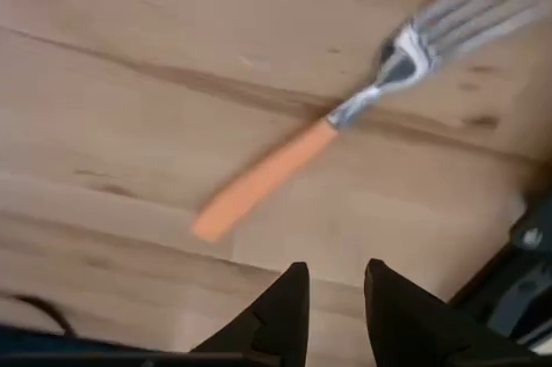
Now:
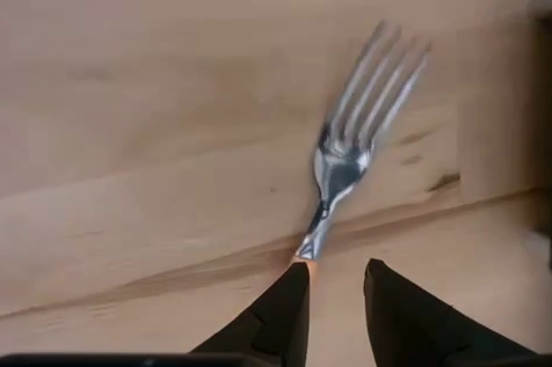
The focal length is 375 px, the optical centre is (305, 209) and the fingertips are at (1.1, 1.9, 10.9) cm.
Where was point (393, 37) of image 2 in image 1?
out of view
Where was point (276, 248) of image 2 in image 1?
[314, 101]
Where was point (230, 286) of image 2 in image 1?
[262, 114]
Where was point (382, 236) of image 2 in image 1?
[404, 137]
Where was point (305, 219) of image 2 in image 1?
[349, 89]
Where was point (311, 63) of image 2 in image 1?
out of view
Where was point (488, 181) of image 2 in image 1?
[518, 138]
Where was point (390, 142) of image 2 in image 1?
[462, 63]
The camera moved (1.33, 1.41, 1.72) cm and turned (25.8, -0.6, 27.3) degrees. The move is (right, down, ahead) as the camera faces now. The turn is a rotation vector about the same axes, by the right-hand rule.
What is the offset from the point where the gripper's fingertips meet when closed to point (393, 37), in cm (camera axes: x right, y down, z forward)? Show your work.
Same point in image 1: out of view, so can't triangulate
Estimated depth ≈ 13.9 cm
Right of the camera = (x - centre x) * depth / focal length = (393 - 305) * 13.9 / 375 = 3.3 cm
Down from the camera = (y - centre y) * depth / focal length = (37 - 209) * 13.9 / 375 = -6.4 cm
From the fingertips = (right, down, depth) - fingertips = (3.3, -6.4, 13.9) - (1.1, 1.9, 10.9) = (2.2, -8.3, 3.0) cm
Between the fingers? no
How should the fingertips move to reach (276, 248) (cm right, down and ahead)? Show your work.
Same point in image 1: (314, 101)
Lens distortion: small
Without the rotation = (314, 101) rotated by (-25.8, 0.6, -27.3) degrees = (308, 274)
Parallax in x = 308 - 276 = 32 px
Pixels from centre = 308 - 305 = 3 px
Depth = (focal length * move right - pixels from centre * move ahead) / parallax = (375 * 1.33 - 3 * 1.72) / 32 = (498.75 - 5.16) / 32 = 493.59 / 32 = 15.4 cm
Right of the camera = (x - centre x) * depth / focal length = (276 - 305) * 15.4 / 375 = -1.2 cm
Down from the camera = (y - centre y) * depth / focal length = (248 - 209) * 15.4 / 375 = 1.6 cm
From the fingertips = (right, down, depth) - fingertips = (-1.2, 1.6, 15.4) - (1.1, 1.9, 10.9) = (-2.3, -0.3, 4.5) cm
Between the fingers? no
